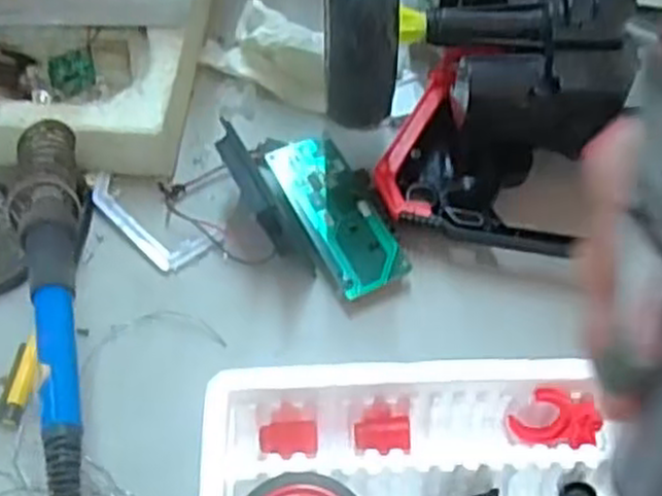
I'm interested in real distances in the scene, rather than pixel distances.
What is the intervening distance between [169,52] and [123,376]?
7.52 inches

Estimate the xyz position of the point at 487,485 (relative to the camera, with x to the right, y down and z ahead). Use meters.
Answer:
(0.070, 0.106, 0.355)

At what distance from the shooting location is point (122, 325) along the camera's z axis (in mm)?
411

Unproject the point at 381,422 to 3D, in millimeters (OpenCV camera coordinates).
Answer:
(23, 81, 370)

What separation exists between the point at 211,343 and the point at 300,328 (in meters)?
0.046

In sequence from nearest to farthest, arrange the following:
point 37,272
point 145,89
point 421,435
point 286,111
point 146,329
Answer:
point 37,272, point 421,435, point 146,329, point 145,89, point 286,111

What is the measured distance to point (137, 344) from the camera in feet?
1.332

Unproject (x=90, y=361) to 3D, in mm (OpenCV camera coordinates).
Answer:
(-119, 56, 398)

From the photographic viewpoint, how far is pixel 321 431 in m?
0.371

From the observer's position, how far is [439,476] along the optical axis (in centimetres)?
35.8

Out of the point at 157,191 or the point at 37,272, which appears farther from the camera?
the point at 157,191

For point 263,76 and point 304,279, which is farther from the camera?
point 263,76

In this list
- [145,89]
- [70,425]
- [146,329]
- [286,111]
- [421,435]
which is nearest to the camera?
[70,425]

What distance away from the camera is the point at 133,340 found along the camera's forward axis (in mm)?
407

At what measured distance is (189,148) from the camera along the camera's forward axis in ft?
1.587

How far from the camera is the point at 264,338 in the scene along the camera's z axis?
41.5 centimetres

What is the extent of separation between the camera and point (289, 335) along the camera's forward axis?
1.370 feet

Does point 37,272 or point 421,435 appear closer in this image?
point 37,272

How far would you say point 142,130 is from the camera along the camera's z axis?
17.11 inches

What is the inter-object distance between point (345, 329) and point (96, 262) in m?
0.138

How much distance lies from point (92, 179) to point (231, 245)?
9.2cm

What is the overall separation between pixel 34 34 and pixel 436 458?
1.140 ft
